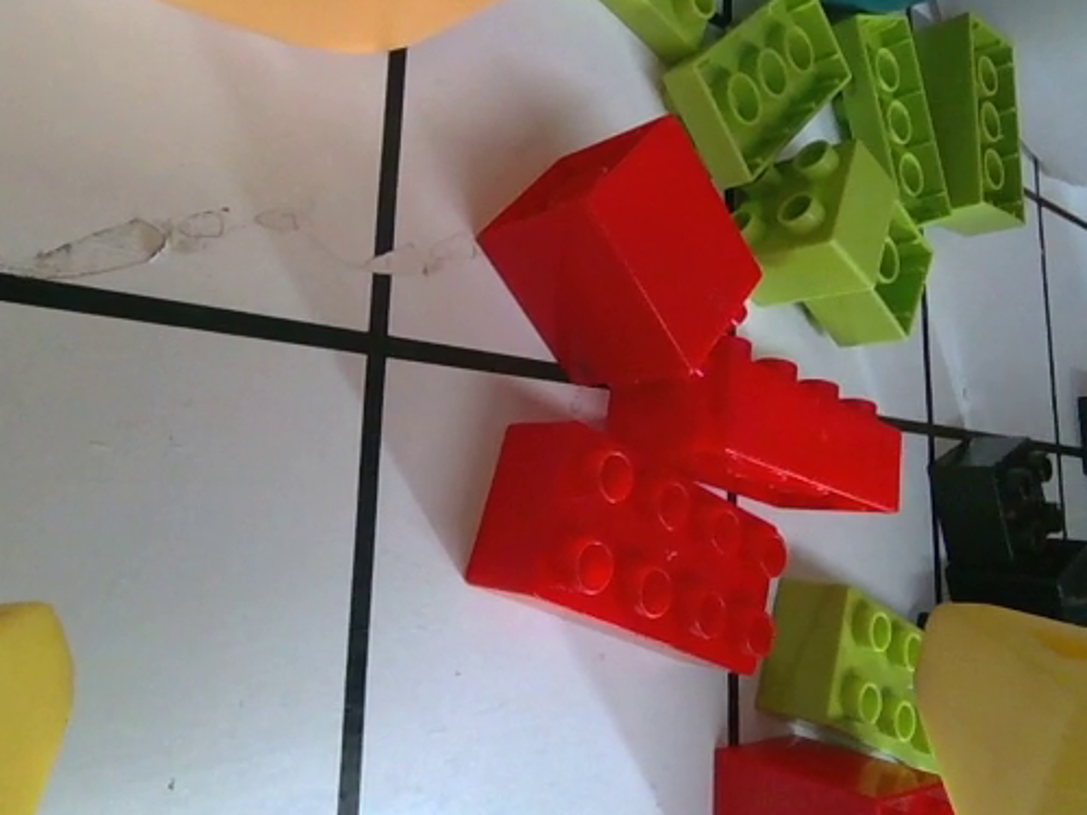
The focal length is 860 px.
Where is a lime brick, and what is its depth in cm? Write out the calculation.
Location: (841, 665)
Opposite edges: (838, 728), (884, 608)
Apparent size = sqrt((884 - 838)^2 + (728 - 608)^2) = 129 px
Real size: about 3.0 cm
Depth = focal length * real size / apparent size = 860 * 3.0 / 129 = 20.0 cm
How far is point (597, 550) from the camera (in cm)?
14.8
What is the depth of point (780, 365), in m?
0.178
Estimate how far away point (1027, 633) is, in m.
0.081
